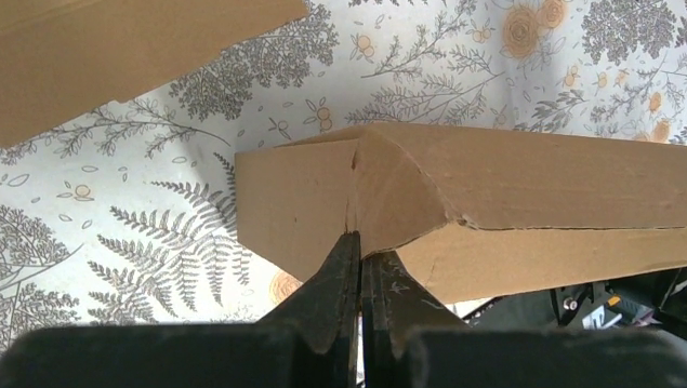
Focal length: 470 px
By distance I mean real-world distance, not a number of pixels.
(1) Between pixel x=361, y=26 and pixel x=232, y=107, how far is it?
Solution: Around 11.1 centimeters
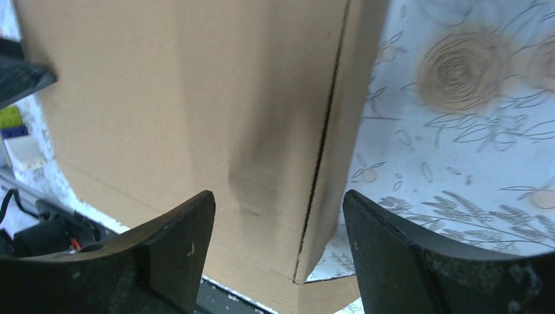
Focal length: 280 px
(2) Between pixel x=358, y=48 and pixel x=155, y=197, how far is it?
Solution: Around 16.2 centimeters
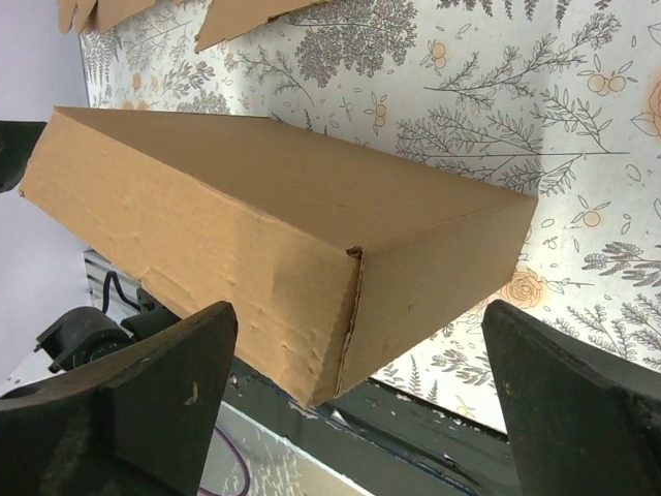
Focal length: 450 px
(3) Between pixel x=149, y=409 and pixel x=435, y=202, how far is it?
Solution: Around 16.3 centimeters
